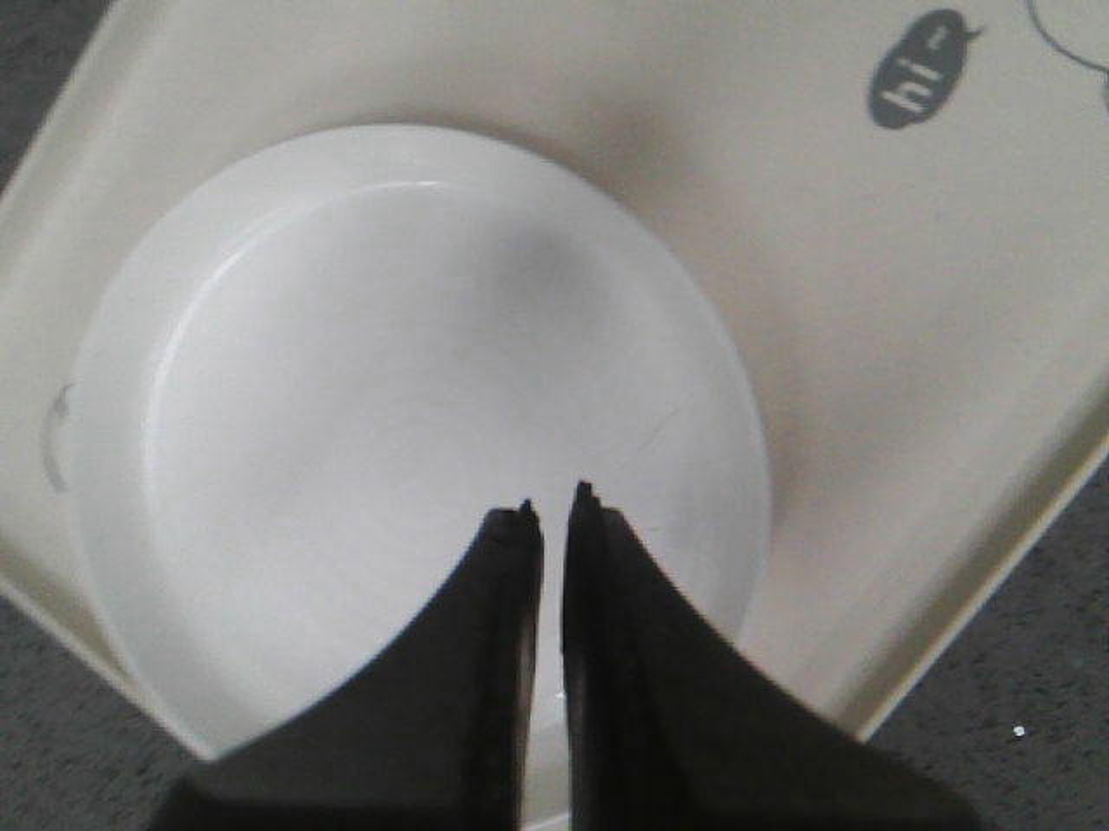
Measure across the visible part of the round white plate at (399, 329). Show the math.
Actual size ≈ 18.5 cm
Edge pixels: (73, 393), (766, 529)
Size in pixels = sqrt((766 - 73)^2 + (529 - 393)^2) = 706 px
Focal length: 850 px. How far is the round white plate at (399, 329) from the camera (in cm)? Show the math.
Distance from the camera = focal length * actual size / size in pixels = 850 * 18.5 / 706 = 22.3 cm
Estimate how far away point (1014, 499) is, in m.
0.21
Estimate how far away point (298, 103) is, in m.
0.23
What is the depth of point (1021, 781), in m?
0.21
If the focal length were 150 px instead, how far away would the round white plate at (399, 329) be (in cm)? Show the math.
Distance from the camera = focal length * actual size / size in pixels = 150 * 18.5 / 706 = 3.9 cm
